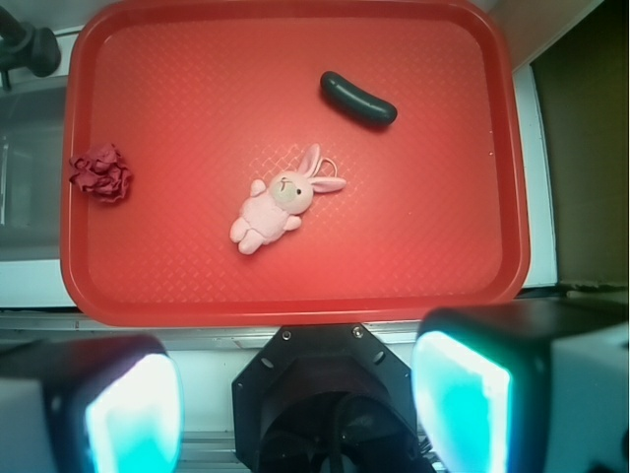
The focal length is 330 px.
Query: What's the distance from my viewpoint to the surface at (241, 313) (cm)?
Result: ~27.3 centimetres
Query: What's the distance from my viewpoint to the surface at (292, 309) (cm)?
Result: ~27.4 centimetres
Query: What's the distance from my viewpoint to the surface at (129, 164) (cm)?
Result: ~29.0 centimetres
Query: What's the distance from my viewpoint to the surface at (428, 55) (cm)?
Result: ~30.1 centimetres
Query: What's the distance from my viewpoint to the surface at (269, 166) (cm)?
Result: ~29.1 centimetres
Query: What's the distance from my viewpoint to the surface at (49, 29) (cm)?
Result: ~30.0 centimetres
